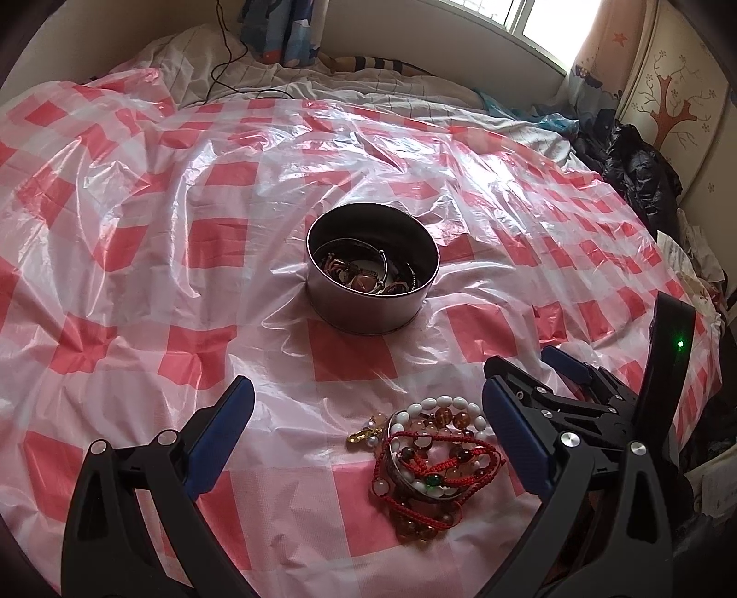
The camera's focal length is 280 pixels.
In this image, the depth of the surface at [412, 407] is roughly 16.4 centimeters.
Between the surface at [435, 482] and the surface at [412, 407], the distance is 5.1 centimeters.
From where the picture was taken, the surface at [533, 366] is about 20.3 centimeters away.
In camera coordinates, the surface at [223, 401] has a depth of 8.8 centimeters.
